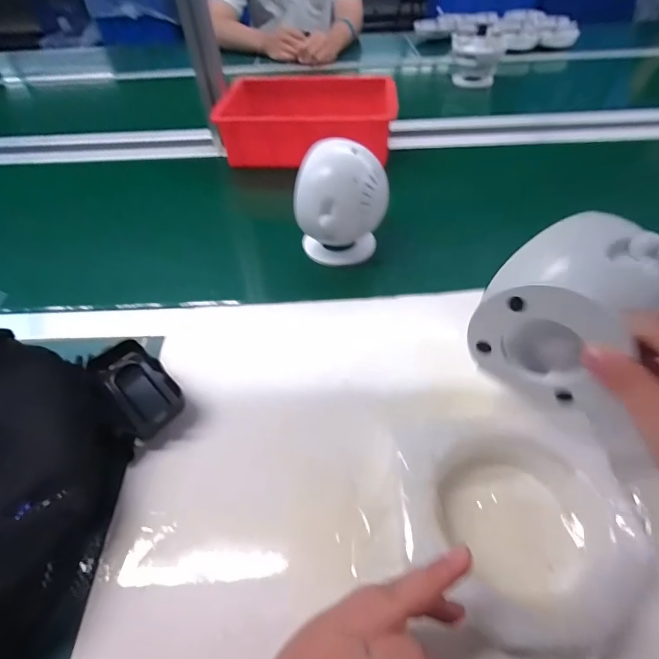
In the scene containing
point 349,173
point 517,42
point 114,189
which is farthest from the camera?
point 517,42

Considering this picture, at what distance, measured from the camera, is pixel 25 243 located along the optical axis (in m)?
0.877

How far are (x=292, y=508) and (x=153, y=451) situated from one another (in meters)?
0.125

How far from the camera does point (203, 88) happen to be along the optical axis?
63.8 centimetres

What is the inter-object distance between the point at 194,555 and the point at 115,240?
0.777 m

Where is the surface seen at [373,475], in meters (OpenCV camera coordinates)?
(0.034, 0.115, 0.303)

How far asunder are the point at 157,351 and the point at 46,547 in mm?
187

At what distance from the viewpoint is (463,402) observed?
0.319 meters

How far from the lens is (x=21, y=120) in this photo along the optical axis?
1.396 meters

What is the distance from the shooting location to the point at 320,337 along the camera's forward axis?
0.424 m

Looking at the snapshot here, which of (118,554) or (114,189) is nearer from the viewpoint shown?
(118,554)

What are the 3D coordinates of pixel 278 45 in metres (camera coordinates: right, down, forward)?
(-0.140, -0.779, 1.055)

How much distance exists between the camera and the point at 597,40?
60.16 inches

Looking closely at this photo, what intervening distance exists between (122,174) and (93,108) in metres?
1.102

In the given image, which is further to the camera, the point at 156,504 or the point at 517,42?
the point at 517,42

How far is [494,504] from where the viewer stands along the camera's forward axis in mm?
286

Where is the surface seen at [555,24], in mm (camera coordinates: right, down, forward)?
(656, -887, 1117)

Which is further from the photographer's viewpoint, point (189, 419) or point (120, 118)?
point (120, 118)

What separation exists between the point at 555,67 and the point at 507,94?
3.233ft

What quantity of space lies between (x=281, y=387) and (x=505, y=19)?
4.659 ft

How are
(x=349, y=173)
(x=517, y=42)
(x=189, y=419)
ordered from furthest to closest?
(x=517, y=42) → (x=349, y=173) → (x=189, y=419)

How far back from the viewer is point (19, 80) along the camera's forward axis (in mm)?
1329

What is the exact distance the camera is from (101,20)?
1.763 metres
